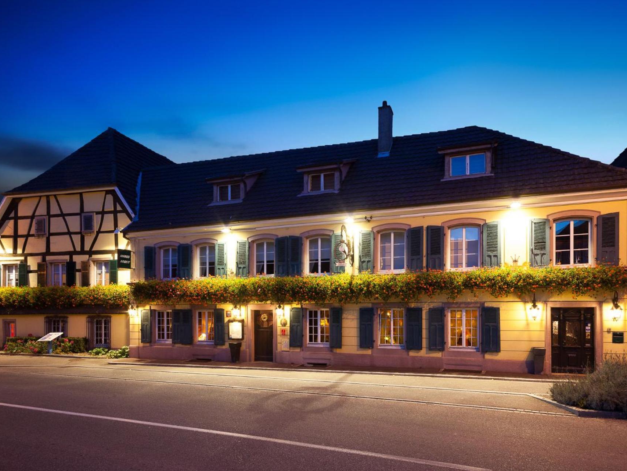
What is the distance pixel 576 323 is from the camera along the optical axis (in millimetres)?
16503

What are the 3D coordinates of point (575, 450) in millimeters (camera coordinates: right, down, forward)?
(4447, 3640, 8408)

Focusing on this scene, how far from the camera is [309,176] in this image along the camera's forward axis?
2180cm

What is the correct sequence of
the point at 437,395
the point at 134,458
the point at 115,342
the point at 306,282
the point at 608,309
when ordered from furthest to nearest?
the point at 115,342 → the point at 306,282 → the point at 608,309 → the point at 437,395 → the point at 134,458

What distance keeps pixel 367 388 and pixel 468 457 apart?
21.3 feet

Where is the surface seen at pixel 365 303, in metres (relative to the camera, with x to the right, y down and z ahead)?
(2.02, 2.62, 19.17)

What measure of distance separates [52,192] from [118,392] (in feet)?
50.9

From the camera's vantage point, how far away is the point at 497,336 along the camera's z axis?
17.1 m

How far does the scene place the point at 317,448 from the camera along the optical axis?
8.54 m

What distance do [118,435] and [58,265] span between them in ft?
62.9

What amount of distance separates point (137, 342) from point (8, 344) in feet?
25.7

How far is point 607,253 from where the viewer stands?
15.9 metres

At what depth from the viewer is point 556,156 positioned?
17.8 meters

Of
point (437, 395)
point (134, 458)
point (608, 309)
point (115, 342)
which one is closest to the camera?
point (134, 458)

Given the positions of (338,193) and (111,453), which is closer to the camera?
(111,453)

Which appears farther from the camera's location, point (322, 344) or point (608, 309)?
point (322, 344)

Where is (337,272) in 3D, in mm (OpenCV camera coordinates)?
(958, 1457, 19578)

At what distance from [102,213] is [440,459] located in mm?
21776

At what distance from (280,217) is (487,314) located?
8930 millimetres

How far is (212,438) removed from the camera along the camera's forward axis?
362 inches

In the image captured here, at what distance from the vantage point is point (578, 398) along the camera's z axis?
36.9 ft

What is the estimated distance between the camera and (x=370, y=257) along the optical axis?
63.0ft

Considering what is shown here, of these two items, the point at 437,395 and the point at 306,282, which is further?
the point at 306,282
